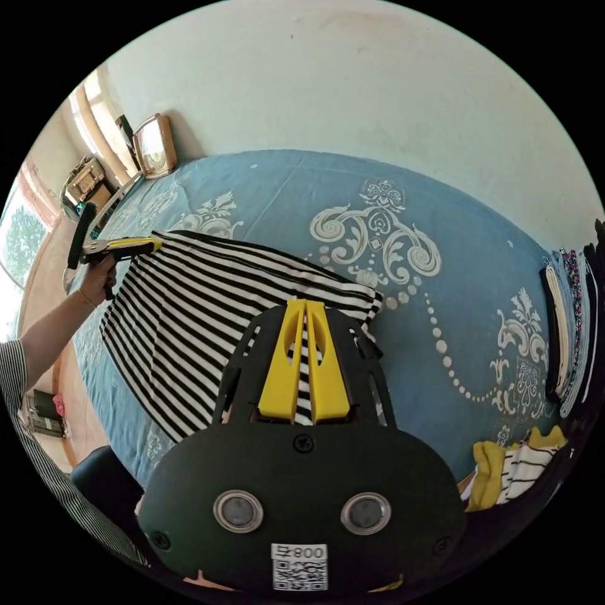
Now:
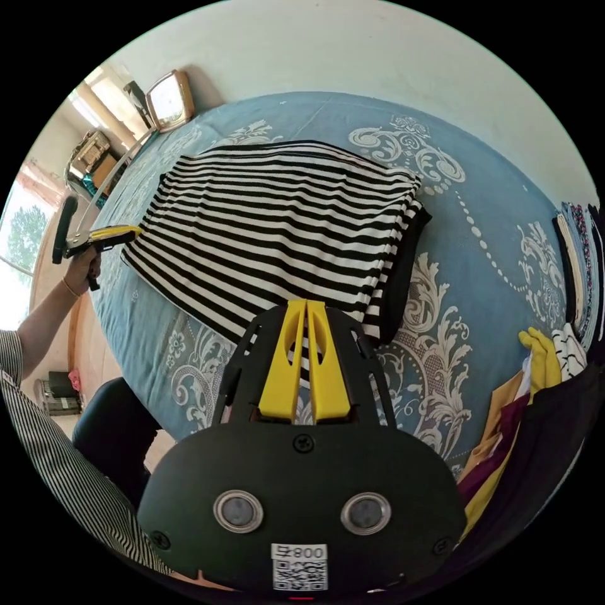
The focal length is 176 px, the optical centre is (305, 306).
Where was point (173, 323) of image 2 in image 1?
[149, 425]
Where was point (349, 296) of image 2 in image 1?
hidden
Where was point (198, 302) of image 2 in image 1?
[165, 419]
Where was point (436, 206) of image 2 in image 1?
[396, 325]
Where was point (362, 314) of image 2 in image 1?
hidden
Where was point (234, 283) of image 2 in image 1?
[192, 412]
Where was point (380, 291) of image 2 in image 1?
hidden
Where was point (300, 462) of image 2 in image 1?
on the gripper
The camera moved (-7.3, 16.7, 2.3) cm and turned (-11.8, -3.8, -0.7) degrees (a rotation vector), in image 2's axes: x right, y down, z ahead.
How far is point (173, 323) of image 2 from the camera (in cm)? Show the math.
Match in image 1: (149, 425)
Lens distortion: too large to triangulate
Depth by eye ~ 28.6 cm
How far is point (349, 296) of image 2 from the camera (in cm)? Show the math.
Match in image 1: hidden, so can't triangulate
Depth by eye ~ 22.8 cm
